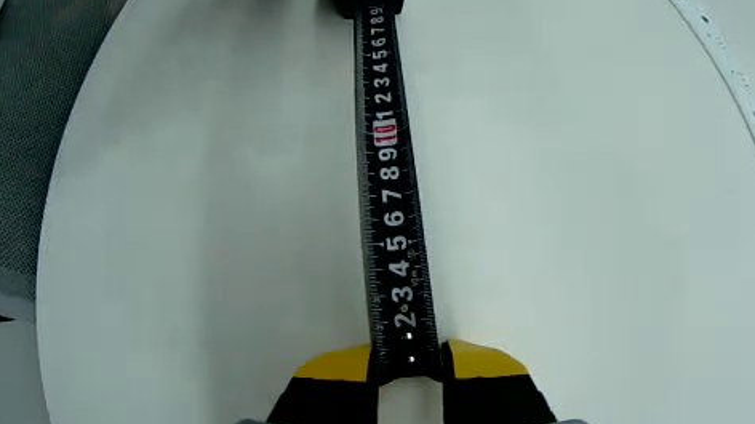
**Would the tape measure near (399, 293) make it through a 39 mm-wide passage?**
yes

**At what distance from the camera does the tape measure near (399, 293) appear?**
118 mm

